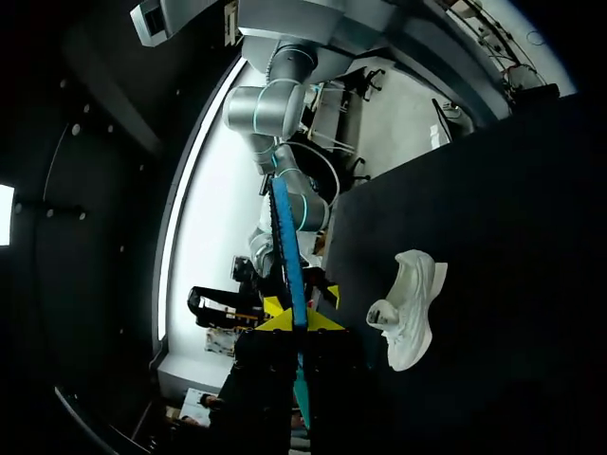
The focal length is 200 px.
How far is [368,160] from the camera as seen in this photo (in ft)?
8.00

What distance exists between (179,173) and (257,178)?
4.306 ft

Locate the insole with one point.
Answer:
[286,246]

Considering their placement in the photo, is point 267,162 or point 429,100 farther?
point 429,100

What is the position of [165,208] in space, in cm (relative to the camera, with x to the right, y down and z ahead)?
(-209.0, -37.1, 254.4)

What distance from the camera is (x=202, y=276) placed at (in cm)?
302.4

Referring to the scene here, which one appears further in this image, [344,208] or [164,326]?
[164,326]

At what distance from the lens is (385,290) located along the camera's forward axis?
0.55 m

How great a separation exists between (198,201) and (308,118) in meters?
2.31

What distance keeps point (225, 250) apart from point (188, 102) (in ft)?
9.03

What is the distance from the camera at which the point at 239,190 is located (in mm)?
3190

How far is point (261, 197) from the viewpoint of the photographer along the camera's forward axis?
3259mm

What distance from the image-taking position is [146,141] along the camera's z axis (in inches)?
73.60

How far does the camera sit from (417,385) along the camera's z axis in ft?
0.99

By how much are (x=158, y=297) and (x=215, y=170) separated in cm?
230.0

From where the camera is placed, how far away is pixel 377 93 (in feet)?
7.74

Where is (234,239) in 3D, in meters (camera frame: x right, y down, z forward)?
(-1.100, 0.116, 3.155)

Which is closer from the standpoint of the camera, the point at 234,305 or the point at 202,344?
the point at 234,305
